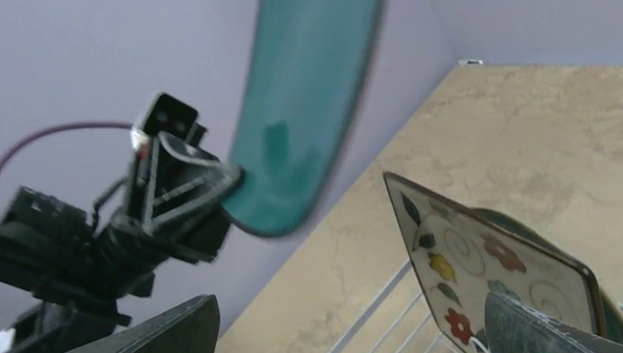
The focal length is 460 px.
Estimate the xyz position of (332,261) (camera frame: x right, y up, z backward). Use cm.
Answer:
(3.5, -13.8, -73.6)

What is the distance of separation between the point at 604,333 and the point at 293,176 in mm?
193

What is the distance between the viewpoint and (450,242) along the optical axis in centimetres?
37.5

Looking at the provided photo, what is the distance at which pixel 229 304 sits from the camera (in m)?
0.812

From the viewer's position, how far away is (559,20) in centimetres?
66.8

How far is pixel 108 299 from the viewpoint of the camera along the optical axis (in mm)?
411

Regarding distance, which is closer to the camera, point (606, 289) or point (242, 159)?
point (242, 159)

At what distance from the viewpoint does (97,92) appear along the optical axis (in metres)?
0.662

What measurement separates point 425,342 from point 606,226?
0.801 feet

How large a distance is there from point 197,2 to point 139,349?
680mm

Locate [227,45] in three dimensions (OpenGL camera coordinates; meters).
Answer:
(-0.128, 0.202, -0.726)

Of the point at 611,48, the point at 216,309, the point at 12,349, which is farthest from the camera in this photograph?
the point at 611,48

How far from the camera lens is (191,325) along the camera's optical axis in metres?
0.122

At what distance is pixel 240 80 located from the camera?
74.6 centimetres

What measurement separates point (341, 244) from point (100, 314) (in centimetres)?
41.8

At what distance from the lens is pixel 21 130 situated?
0.633 metres

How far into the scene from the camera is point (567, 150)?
1.902ft

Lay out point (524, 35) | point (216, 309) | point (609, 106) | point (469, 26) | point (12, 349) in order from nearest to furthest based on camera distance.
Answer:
1. point (216, 309)
2. point (12, 349)
3. point (609, 106)
4. point (524, 35)
5. point (469, 26)

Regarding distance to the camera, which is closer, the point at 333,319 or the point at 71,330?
the point at 71,330

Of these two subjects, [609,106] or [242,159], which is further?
[609,106]

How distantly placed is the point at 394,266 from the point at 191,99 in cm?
39.4

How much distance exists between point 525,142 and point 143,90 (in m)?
0.559

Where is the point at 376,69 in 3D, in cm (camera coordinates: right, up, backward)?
(12.4, 20.1, -85.3)
